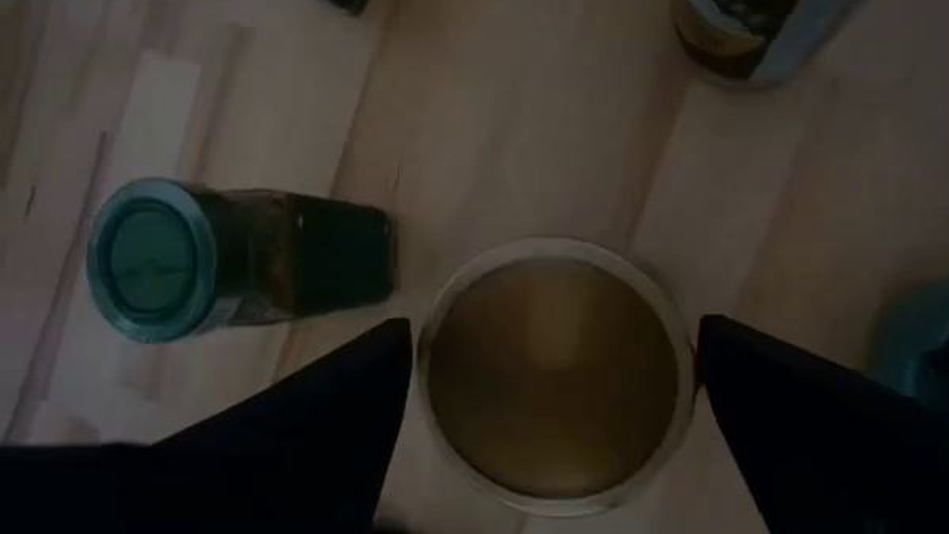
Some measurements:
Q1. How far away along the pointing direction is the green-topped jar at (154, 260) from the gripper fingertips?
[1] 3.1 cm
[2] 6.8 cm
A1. [1]

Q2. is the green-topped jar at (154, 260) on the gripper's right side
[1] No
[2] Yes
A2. [1]

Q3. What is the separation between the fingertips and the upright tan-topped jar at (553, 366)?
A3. 0.6 cm.

